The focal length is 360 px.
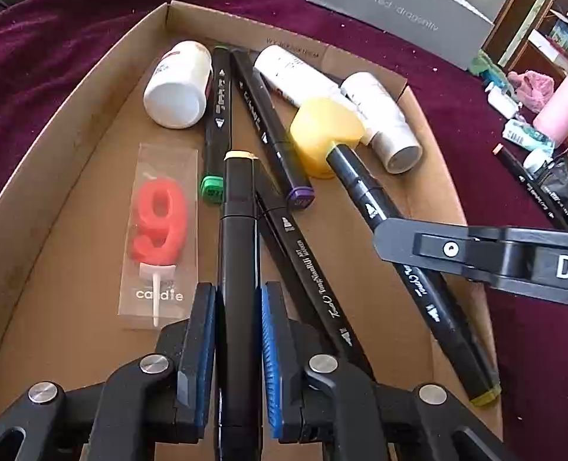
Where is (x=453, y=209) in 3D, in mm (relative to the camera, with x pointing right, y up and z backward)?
(98, 10, -191)

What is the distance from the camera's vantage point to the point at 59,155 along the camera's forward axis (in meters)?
0.129

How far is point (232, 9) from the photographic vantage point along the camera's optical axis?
32.2cm

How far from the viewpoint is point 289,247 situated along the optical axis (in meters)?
0.151

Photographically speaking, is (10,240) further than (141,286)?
No

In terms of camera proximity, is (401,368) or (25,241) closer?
(25,241)

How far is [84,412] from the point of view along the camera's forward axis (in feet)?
0.204

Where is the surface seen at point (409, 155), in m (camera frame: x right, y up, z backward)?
(0.083, 0.047, -0.224)

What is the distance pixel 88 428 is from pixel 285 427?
0.041 metres

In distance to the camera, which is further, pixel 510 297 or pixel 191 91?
pixel 510 297

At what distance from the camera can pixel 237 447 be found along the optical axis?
87mm

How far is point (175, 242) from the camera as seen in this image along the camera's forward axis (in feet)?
0.460

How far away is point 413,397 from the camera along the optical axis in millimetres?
72

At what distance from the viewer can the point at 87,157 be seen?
0.511ft

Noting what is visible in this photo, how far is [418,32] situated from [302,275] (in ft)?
1.516

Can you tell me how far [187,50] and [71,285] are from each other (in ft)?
0.461

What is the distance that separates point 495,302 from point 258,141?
189 millimetres
